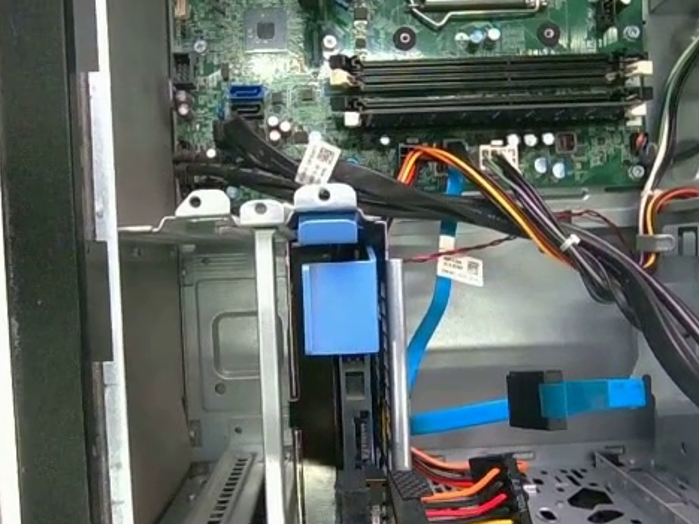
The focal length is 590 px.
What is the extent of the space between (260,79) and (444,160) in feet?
0.350

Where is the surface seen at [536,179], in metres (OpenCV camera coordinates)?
(0.097, -0.042, 0.307)

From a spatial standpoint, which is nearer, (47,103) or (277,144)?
(47,103)

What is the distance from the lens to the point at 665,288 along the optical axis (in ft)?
0.782

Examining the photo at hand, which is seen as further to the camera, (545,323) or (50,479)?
(545,323)

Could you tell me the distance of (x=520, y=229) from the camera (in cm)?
25.9

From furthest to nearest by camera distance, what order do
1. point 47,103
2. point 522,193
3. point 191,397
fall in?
point 191,397 → point 522,193 → point 47,103

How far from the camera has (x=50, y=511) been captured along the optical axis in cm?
14.9

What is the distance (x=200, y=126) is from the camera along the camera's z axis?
0.303 meters

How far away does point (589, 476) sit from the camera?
307 millimetres

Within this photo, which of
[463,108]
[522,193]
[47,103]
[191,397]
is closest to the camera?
[47,103]

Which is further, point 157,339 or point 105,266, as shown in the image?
point 157,339

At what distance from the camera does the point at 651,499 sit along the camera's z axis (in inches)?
10.29

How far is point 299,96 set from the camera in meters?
0.305

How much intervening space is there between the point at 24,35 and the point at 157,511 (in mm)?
183

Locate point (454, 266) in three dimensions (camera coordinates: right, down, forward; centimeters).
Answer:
(4.7, 0.2, 26.7)

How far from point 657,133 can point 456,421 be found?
20.2 cm

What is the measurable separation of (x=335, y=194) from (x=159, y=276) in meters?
0.143

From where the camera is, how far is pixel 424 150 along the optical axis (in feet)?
0.910

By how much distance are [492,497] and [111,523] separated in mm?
109

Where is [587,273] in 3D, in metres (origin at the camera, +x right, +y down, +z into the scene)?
(0.101, 0.005, 0.253)

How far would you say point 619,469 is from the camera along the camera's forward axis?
0.976ft

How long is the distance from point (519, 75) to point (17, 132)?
0.239 m
